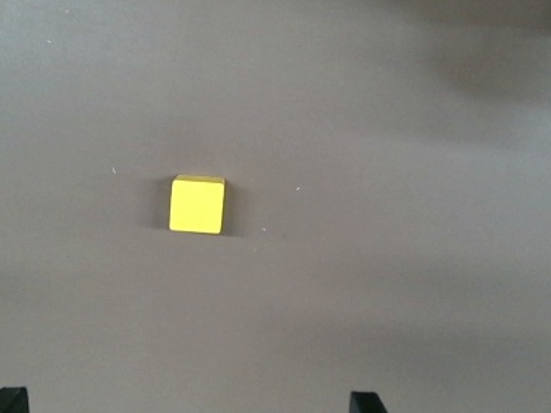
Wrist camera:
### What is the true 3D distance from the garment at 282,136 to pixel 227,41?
I can't spot any garment.

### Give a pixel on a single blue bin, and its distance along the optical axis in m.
The camera can't see the single blue bin from here.

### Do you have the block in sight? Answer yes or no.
yes

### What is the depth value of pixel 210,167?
Roughly 0.562 m.

